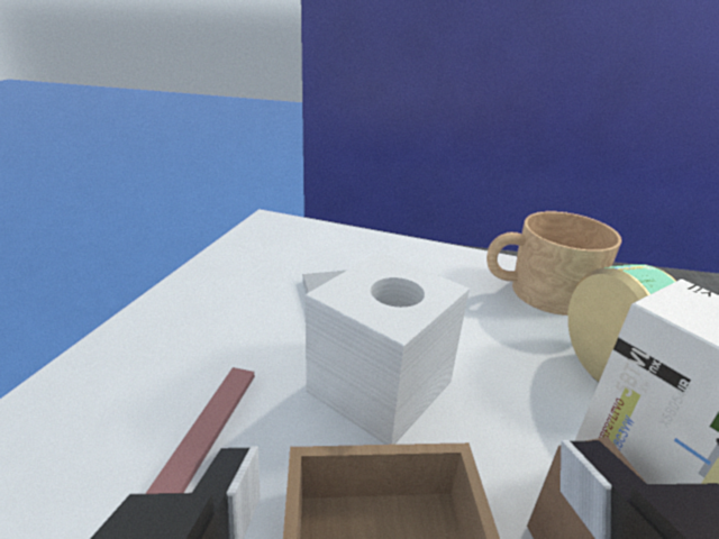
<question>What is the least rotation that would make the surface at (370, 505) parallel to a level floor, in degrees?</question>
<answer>0°</answer>
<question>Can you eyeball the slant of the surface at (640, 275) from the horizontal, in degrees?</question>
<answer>2°</answer>
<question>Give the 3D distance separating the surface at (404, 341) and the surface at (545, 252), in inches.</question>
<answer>8.0 in</answer>
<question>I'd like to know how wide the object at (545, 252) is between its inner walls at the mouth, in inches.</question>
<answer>2.9 in</answer>
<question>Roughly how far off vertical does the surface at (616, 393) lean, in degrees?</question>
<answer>0°</answer>
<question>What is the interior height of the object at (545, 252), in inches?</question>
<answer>2.4 in</answer>
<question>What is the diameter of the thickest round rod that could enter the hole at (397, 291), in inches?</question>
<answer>1.3 in</answer>
